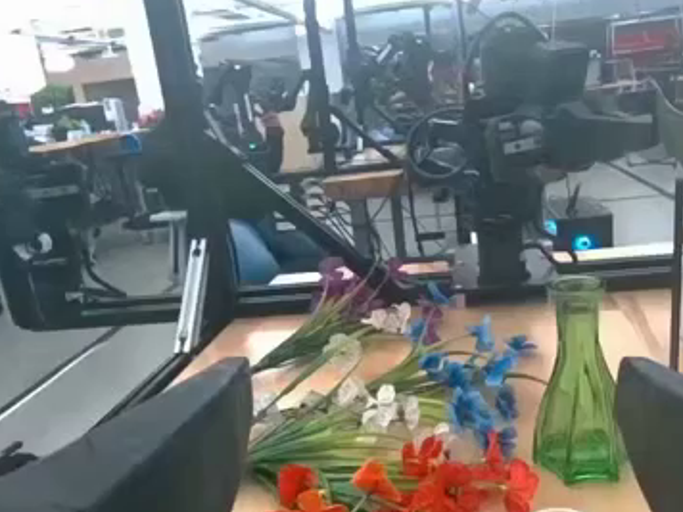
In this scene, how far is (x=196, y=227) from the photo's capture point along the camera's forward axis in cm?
78.0

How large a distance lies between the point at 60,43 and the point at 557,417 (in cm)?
442.0

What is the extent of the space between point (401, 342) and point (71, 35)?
13.702 feet

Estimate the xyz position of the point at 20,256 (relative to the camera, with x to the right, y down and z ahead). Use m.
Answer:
(-0.413, 0.001, 0.835)

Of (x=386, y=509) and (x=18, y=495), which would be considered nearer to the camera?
(x=18, y=495)

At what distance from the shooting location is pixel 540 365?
55.6cm

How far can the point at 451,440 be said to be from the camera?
0.45 metres

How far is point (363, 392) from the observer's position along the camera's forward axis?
53.1cm

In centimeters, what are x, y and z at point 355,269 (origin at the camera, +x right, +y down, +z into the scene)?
(1.9, 1.6, 73.7)

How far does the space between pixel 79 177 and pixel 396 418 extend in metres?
0.59

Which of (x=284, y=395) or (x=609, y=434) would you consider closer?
(x=609, y=434)

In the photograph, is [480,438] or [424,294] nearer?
[480,438]

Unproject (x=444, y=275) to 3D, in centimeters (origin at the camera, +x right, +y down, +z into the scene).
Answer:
(12.9, 2.4, 77.1)

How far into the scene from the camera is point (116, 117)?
4.30 metres

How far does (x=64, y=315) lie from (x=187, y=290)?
0.21 metres

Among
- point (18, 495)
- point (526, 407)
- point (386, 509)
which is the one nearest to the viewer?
point (18, 495)

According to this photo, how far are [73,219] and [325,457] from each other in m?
0.58

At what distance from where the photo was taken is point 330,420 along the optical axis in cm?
47.0

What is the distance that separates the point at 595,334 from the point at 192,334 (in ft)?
1.56

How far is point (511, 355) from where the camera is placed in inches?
21.36

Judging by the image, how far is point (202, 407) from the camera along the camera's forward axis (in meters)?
0.08

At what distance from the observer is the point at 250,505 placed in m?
0.42

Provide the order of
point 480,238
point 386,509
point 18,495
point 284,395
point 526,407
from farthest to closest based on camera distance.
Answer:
point 480,238
point 284,395
point 526,407
point 386,509
point 18,495
